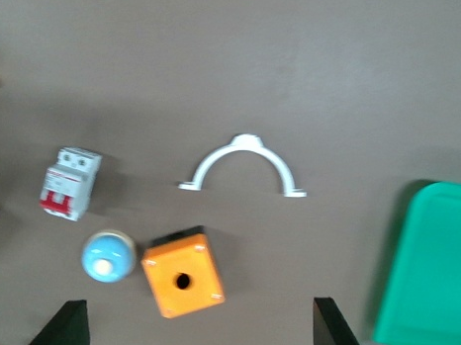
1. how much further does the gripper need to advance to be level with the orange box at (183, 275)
around 27.8 cm
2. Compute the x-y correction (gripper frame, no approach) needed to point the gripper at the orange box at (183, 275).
left by 3.7 cm, down by 10.2 cm
